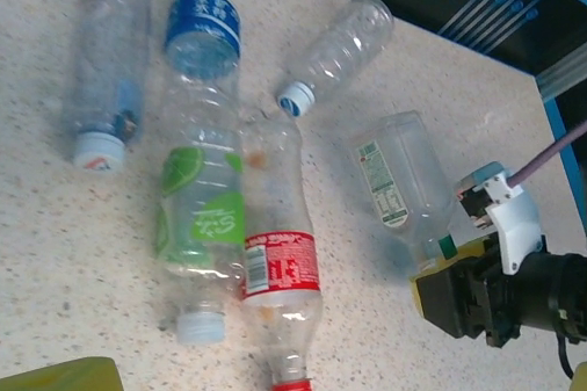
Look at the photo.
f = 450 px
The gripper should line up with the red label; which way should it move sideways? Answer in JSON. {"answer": "left"}
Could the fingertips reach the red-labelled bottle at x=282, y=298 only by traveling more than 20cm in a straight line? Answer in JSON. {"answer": true}
